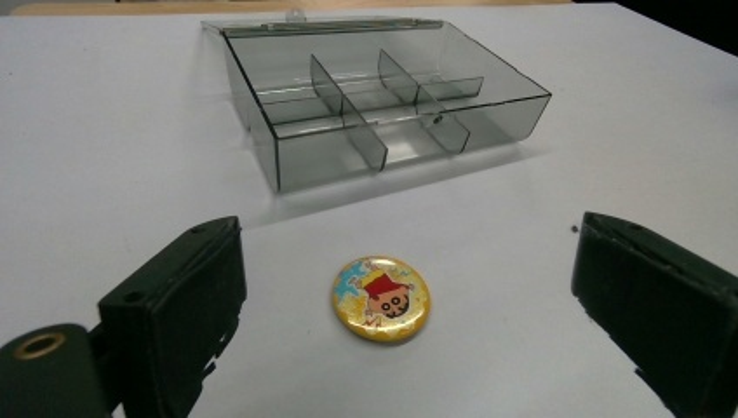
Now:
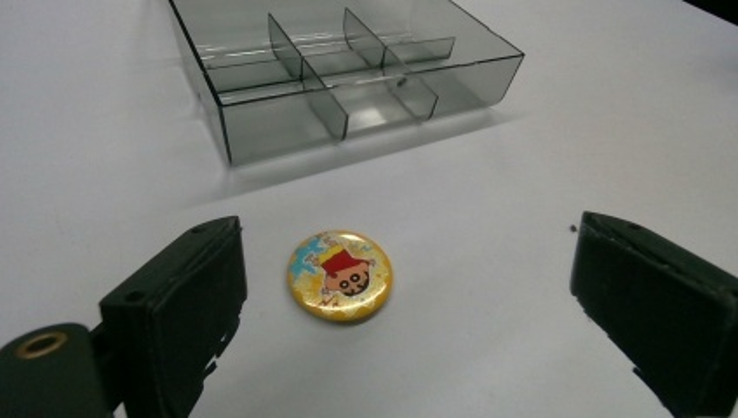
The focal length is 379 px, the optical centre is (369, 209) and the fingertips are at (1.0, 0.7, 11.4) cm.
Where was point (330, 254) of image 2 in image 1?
[371, 278]
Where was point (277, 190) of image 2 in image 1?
[320, 217]
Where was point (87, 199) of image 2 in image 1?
[150, 220]
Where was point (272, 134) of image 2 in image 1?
[317, 165]
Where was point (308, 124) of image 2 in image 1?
[349, 156]
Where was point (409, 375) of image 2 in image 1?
[449, 396]
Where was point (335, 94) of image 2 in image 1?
[374, 129]
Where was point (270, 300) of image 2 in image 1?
[316, 319]
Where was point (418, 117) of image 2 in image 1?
[450, 151]
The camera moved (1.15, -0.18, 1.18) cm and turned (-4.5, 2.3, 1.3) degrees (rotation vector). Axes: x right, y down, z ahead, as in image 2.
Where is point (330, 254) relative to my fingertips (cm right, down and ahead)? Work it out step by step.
Match in image 1: (371, 278)
Lens distortion: small
Corrected for the turn = (371, 278) rotated by (4.5, -2.3, -1.3) degrees = (357, 248)
Disparity in x = 357 - 330 = 27 px
Pixels from centre = 357 - 369 = -12 px
Depth = (focal length × move right - pixels from centre × move ahead) / disparity = (379 × 1.15 - (-12) × 1.18) / 27 = (435.85 - (-14.16)) / 27 = 450.01 / 27 = 16.7 cm
Right of the camera = (x - centre x) × depth / focal length = (330 - 369) × 16.7 / 379 = -1.7 cm
Down from the camera = (y - centre y) × depth / focal length = (254 - 209) × 16.7 / 379 = 2.0 cm
Offset = (right, down, depth) - fingertips = (-1.7, 2.0, 16.7) - (1.0, 0.7, 11.4) = (-2.7, 1.3, 5.3) cm
If I closed now, would that point be between the fingertips? no
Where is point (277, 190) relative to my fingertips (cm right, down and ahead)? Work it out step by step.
Match in image 1: (320, 217)
Lens distortion: small
Corrected for the turn = (320, 217) rotated by (4.5, -2.3, -1.3) degrees = (304, 188)
Disparity in x = 304 - 277 = 27 px
Pixels from centre = 304 - 369 = -65 px
Depth = (focal length × move right - pixels from centre × move ahead) / disparity = (379 × 1.15 - (-65) × 1.18) / 27 = (435.85 - (-76.7)) / 27 = 512.55 / 27 = 19.0 cm
Right of the camera = (x - centre x) × depth / focal length = (277 - 369) × 19.0 / 379 = -4.6 cm
Down from the camera = (y - centre y) × depth / focal length = (190 - 209) × 19.0 / 379 = -1.0 cm
Offset = (right, down, depth) - fingertips = (-4.6, -1.0, 19.0) - (1.0, 0.7, 11.4) = (-5.6, -1.7, 7.6) cm
If I closed now, would that point be between the fingertips? no
